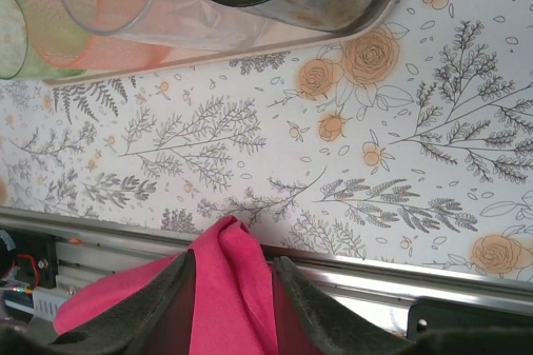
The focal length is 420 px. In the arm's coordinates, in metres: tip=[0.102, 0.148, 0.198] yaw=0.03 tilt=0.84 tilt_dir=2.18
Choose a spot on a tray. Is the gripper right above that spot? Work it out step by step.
Tray: pixel (279, 36)
Going straight down, the gripper lands at: (369, 193)
Gap right in the picture ≈ -0.074 m
Gap up in the picture ≈ 0.116 m
Picture right, in the arm's axes = (cos(yaw), sin(yaw)) = (cos(0.03), sin(0.03)) = (1.000, 0.030)
Picture up, in the arm's axes = (-sin(yaw), cos(yaw)) = (-0.030, 1.000)
Move = gap right × picture right + gap up × picture up = -0.074 × (1.000, 0.030) + 0.116 × (-0.030, 1.000) = (-0.077, 0.114) m
New position = tip + move = (0.102, 0.148) + (-0.077, 0.114) = (0.025, 0.262) m
Length of the move = √((-0.077)² + 0.114²) = 0.138 m
Lined up (within 0.02 m)? 0.138 ≥ 0.02, so no
